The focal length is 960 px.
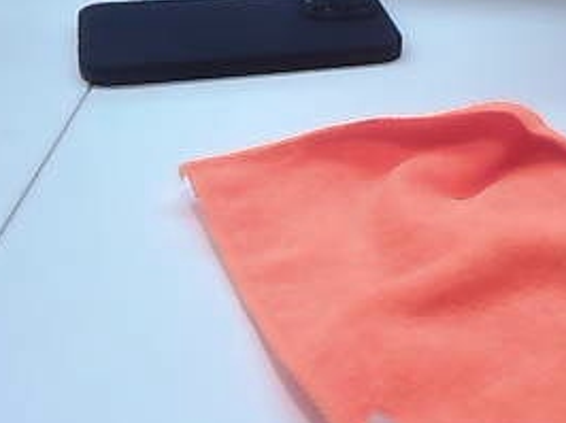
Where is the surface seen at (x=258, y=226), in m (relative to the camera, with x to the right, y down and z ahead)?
(-0.009, 0.006, 0.374)

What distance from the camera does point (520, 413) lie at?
0.906 ft

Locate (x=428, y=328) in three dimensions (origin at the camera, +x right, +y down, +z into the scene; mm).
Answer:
(47, 38, 310)

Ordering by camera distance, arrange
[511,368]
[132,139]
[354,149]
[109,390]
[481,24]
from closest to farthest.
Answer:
[511,368], [109,390], [354,149], [132,139], [481,24]

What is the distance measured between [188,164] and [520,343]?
0.160 m

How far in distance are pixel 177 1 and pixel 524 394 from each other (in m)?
0.337

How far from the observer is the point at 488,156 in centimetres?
38.6

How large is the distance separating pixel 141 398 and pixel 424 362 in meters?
0.088

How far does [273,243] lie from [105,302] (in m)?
0.062

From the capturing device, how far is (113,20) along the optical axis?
52.2 cm

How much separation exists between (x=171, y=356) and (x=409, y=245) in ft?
0.294

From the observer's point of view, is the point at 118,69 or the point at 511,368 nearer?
the point at 511,368

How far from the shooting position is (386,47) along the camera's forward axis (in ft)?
1.633

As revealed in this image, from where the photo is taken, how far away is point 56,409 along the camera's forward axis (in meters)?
0.311

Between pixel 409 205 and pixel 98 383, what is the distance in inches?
5.01

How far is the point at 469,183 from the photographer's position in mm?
380

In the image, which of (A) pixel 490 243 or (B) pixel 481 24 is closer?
(A) pixel 490 243

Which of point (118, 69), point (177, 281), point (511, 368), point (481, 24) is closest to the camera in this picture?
point (511, 368)

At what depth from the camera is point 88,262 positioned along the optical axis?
370mm

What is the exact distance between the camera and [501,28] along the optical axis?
20.90 inches

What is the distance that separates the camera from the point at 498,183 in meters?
0.378

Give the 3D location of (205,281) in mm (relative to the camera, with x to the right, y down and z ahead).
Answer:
(-27, 25, 357)
